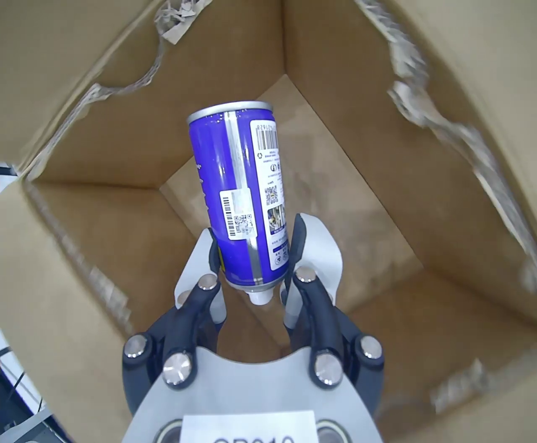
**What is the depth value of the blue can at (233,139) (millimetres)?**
89

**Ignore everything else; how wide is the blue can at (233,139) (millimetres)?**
40

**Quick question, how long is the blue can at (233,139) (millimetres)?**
105

